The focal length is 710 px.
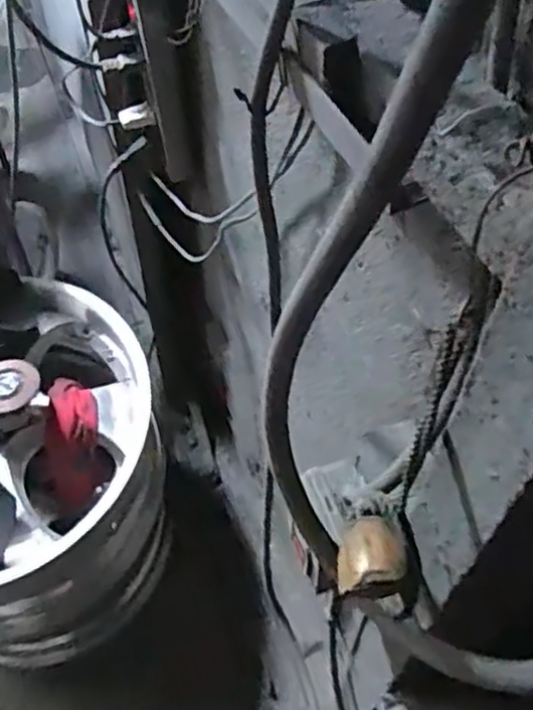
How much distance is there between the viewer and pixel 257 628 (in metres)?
1.215

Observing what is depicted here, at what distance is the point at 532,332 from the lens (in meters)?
0.264

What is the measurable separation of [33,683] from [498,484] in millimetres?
1076

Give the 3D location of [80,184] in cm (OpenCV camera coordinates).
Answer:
(-47.5, -43.7, 174.0)

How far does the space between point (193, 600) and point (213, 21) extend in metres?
0.949

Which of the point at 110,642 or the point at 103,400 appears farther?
the point at 110,642

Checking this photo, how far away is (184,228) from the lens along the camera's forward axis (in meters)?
0.957

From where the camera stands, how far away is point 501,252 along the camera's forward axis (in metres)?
0.265

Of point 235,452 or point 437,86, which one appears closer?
point 437,86

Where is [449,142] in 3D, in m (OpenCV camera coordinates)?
(0.071, -0.084, 0.273)

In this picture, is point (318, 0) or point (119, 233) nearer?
point (318, 0)

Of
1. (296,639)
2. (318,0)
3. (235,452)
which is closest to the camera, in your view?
(318,0)

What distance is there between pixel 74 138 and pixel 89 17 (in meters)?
1.118

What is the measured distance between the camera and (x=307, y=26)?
1.030 feet

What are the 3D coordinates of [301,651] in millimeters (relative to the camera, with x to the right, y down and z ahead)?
(48, 444, 1197)

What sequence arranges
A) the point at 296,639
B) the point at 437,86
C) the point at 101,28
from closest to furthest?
the point at 437,86
the point at 101,28
the point at 296,639

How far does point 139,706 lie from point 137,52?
979mm

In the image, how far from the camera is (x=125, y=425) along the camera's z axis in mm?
1060

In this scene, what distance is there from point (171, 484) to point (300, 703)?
0.388 m

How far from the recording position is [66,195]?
1.727 meters

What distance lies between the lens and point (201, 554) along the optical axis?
1265 millimetres

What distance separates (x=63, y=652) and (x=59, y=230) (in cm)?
95.2

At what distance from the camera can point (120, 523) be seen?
1.014 meters
